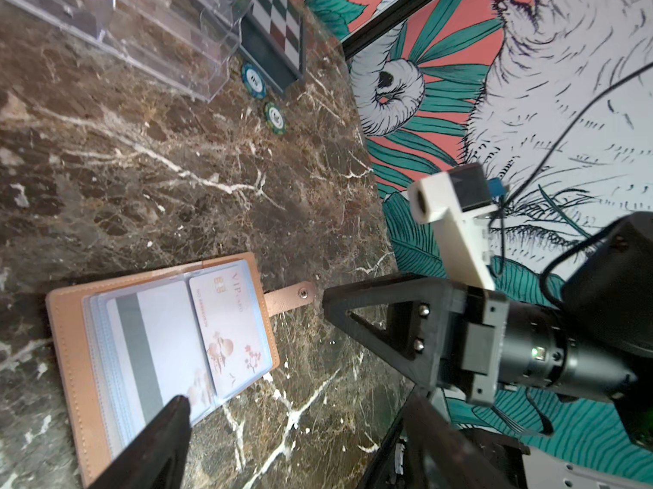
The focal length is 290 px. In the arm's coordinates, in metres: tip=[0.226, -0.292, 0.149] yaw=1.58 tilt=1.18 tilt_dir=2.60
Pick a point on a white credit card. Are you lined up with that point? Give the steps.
White credit card: pixel (227, 307)
Where the gripper would land, going straight down: (117, 405)
Gap right in the picture ≈ 0.069 m
Gap up in the picture ≈ 0.065 m
Picture right, in the arm's axes = (cos(yaw), sin(yaw)) = (cos(1.58), sin(1.58)) = (-0.009, 1.000)
Picture up, in the arm's axes = (-sin(yaw), cos(yaw)) = (-1.000, -0.009)
Move = gap right × picture right + gap up × picture up = 0.069 × (-0.009, 1.000) + 0.065 × (-1.000, -0.009) = (-0.066, 0.068) m
New position = tip + move = (0.226, -0.292) + (-0.066, 0.068) = (0.160, -0.224) m
Length of the move = √((-0.066)² + 0.068²) = 0.095 m
Lined up (within 0.02 m)? 0.095 ≥ 0.02, so no
